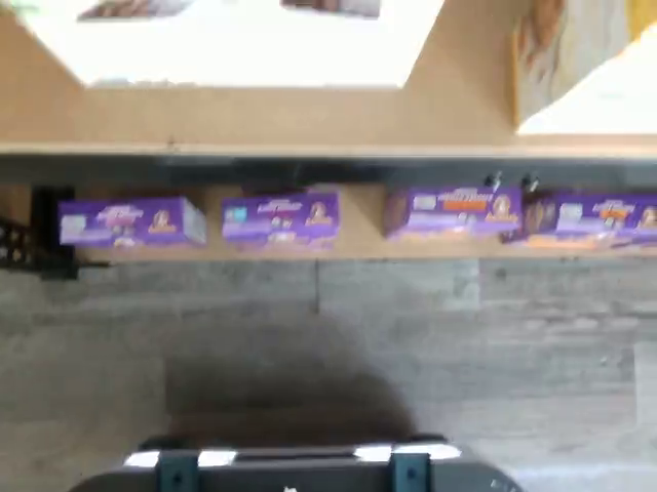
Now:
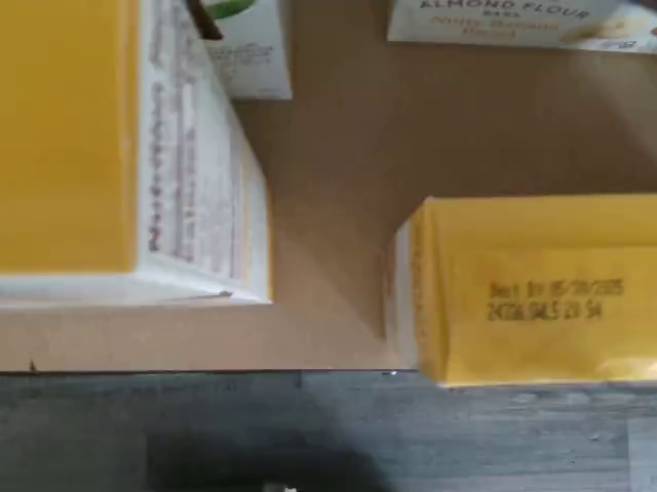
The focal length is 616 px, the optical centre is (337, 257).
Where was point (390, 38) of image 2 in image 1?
out of view
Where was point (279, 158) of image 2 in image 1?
out of view
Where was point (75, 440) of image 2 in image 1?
[91, 365]
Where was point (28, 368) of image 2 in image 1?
[164, 148]
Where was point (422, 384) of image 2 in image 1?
[436, 311]
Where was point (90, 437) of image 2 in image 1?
[107, 362]
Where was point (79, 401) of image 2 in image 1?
[95, 327]
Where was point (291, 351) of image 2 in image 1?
[421, 136]
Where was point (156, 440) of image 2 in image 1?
[174, 365]
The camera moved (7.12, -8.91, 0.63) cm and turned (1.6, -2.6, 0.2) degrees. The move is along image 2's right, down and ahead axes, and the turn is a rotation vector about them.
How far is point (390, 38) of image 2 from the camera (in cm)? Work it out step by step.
In image 1: out of view, so can't triangulate
Estimated depth ≈ 28.6 cm
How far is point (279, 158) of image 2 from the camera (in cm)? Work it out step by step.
In image 1: out of view, so can't triangulate
Estimated depth ≈ 28.1 cm
